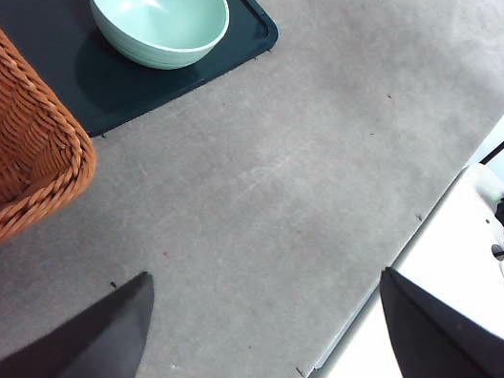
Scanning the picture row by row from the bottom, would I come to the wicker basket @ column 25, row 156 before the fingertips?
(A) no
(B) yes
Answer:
A
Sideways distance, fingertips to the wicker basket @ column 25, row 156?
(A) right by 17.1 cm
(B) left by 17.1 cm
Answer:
B
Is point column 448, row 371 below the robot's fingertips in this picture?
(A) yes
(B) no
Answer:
A
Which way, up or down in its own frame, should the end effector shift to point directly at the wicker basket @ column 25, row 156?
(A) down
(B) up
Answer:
A
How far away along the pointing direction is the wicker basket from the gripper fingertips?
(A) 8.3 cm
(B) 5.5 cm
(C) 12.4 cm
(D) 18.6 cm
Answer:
D
